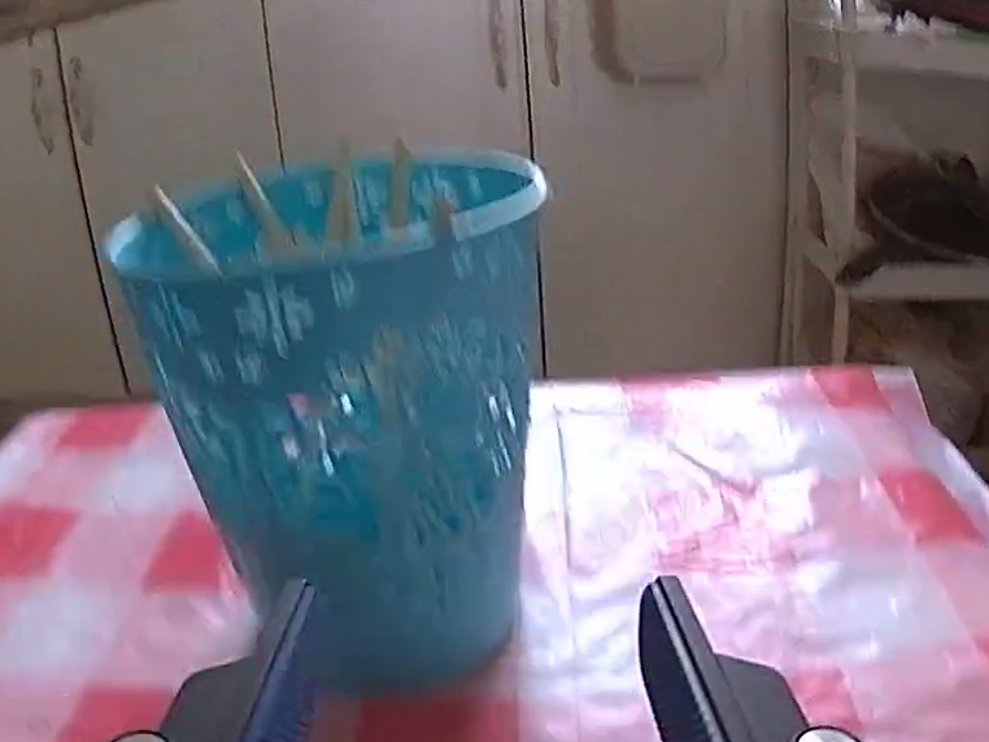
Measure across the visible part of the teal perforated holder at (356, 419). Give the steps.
Actual span ≈ 10.8 cm
Edges: (161, 408), (528, 431)
Span in the image = √((528 - 161)² + (431 - 408)²) = 368 px
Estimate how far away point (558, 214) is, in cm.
111.7
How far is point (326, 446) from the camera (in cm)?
20.3
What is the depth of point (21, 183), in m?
1.15
